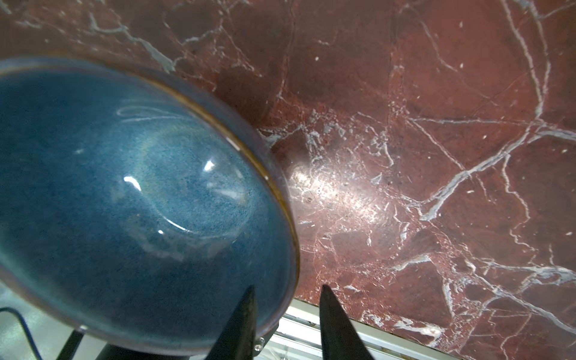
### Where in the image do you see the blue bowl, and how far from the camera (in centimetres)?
(124,187), 13 centimeters

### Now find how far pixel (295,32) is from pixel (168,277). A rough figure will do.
approx. 17 centimeters

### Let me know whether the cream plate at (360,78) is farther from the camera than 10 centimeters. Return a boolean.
no cream plate in this image

